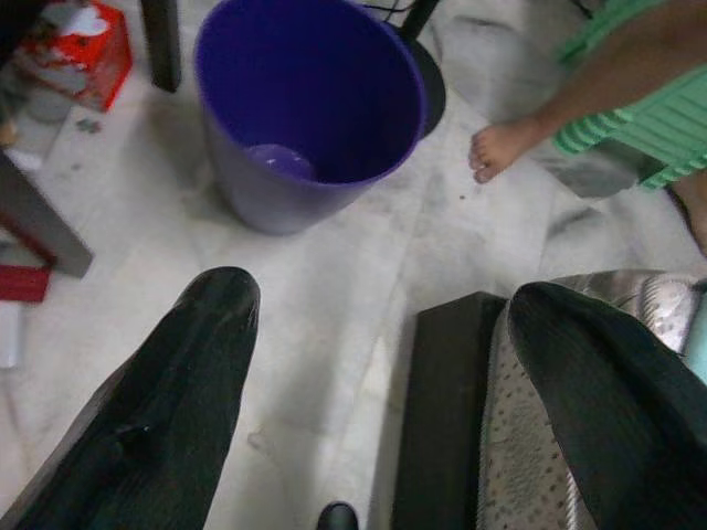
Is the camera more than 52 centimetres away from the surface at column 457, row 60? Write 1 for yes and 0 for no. 1
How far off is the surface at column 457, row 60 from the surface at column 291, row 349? about 74.6 centimetres
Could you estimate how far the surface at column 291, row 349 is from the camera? about 73.0 centimetres
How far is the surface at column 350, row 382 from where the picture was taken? about 75.0 centimetres
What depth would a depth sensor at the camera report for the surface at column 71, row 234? about 55.3 centimetres
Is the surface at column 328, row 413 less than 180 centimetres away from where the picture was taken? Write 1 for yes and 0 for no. 1
